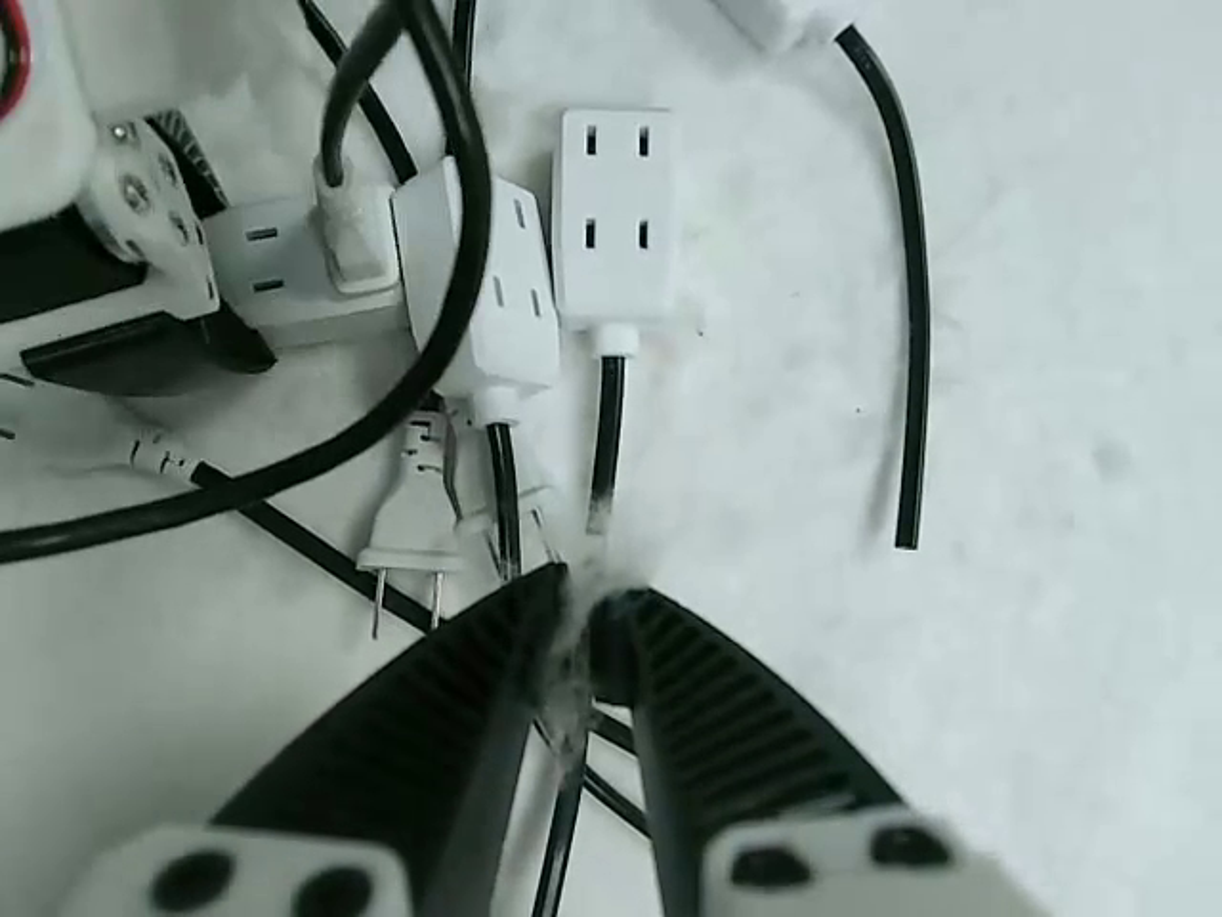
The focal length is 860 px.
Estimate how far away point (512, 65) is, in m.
0.216
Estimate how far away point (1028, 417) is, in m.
0.212
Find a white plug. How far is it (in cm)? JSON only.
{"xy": [613, 195], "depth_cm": 19.4}
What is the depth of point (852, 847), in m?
0.075
